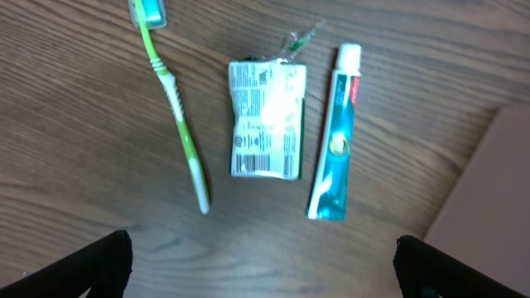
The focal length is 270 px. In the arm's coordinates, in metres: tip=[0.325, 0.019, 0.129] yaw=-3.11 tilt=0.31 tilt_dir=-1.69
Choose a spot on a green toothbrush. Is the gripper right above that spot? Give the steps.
Green toothbrush: pixel (166, 77)
Spot straight below the gripper: (257, 173)
Offset right in the image ≈ -0.070 m
Offset up in the image ≈ 0.070 m
Image right, in the arm's axes = (cos(yaw), sin(yaw)) = (cos(-3.11), sin(-3.11)) = (-1.000, -0.032)
Image up, in the arm's axes = (-sin(yaw), cos(yaw)) = (0.032, -1.000)
Move = offset right × image right + offset up × image up = -0.070 × (-1.000, -0.032) + 0.070 × (0.032, -1.000) = (0.072, -0.068) m
Target = tip + move = (0.325, 0.019) + (0.072, -0.068) = (0.397, -0.049) m
Length of the move = √(0.072² + (-0.068)²) = 0.099 m
Lined up (within 0.02 m)? 0.099 ≥ 0.02, so no
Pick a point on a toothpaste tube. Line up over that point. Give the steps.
Toothpaste tube: pixel (326, 208)
Spot straight below the gripper: (257, 173)
Offset right in the image ≈ 0.059 m
Offset up in the image ≈ -0.035 m
Image right, in the arm's axes = (cos(yaw), sin(yaw)) = (cos(-3.11), sin(-3.11)) = (-1.000, -0.032)
Image up, in the arm's axes = (-sin(yaw), cos(yaw)) = (0.032, -1.000)
Move = offset right × image right + offset up × image up = 0.059 × (-1.000, -0.032) + (-0.035) × (0.032, -1.000) = (-0.060, 0.033) m
Target = tip + move = (0.325, 0.019) + (-0.060, 0.033) = (0.265, 0.052) m
Length of the move = √((-0.060)² + 0.033²) = 0.068 m
Lined up to begin with (within 0.02 m)? 0.068 ≥ 0.02, so no
